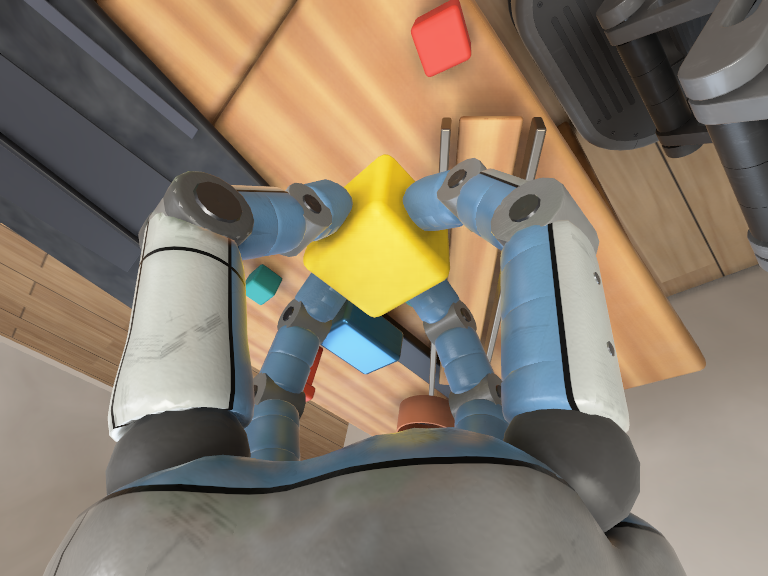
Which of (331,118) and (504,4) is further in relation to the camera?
(504,4)

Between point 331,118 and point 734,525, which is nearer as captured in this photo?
point 331,118

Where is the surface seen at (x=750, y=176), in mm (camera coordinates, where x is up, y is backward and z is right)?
(100, -335, 327)

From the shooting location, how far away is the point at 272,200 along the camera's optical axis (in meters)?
0.08

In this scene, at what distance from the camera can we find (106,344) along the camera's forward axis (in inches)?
87.44

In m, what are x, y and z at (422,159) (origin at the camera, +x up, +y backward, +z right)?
(0.123, -0.359, 0.037)

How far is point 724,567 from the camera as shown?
87.9 centimetres

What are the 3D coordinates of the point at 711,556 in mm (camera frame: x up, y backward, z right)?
(-646, -903, 788)

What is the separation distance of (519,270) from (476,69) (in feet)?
0.98

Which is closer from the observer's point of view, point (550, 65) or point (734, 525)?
point (550, 65)

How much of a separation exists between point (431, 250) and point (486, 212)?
0.03m

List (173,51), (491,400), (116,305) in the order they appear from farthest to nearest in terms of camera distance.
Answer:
1. (116,305)
2. (173,51)
3. (491,400)

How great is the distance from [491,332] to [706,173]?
103.7 centimetres

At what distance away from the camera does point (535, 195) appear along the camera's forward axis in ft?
0.23

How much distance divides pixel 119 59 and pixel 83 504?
304.9cm

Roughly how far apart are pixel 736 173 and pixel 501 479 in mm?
455

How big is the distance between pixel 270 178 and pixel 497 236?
0.37 metres

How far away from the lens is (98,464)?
248.7cm

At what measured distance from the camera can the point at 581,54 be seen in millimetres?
692

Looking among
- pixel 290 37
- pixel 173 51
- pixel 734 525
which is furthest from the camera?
pixel 734 525

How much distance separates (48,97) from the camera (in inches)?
13.86

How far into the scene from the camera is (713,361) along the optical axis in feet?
3.73

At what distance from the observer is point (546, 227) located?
0.06 metres
